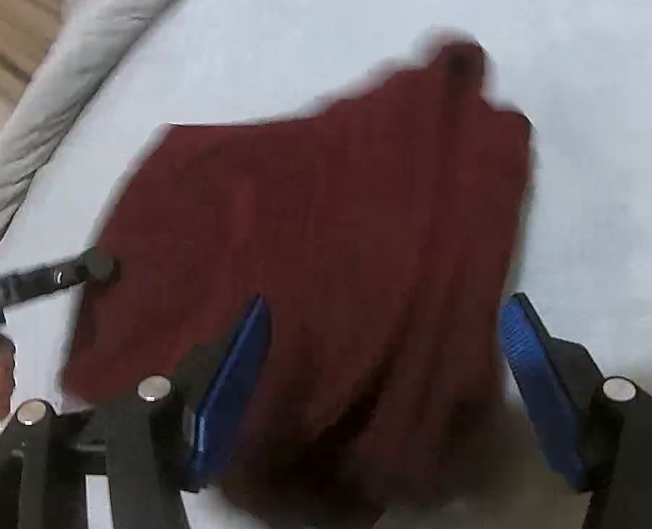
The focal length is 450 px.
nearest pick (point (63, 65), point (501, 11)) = point (501, 11)
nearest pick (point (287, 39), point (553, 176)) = point (553, 176)
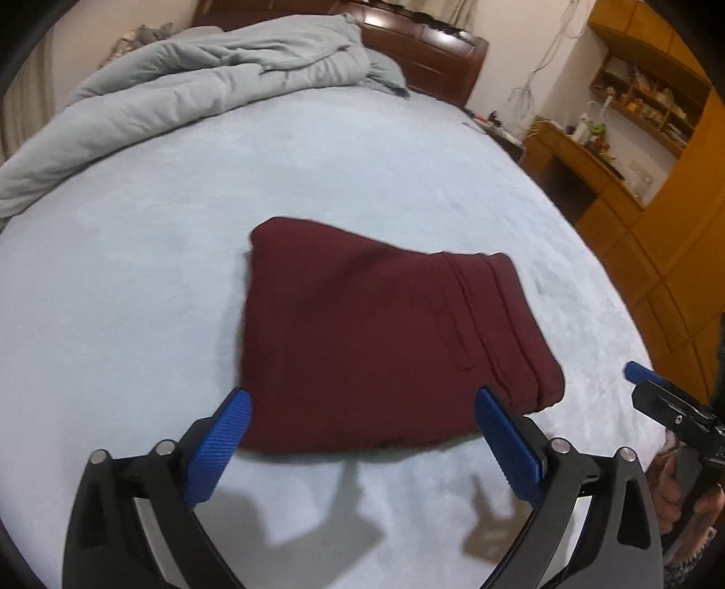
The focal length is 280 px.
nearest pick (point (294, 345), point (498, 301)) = point (294, 345)
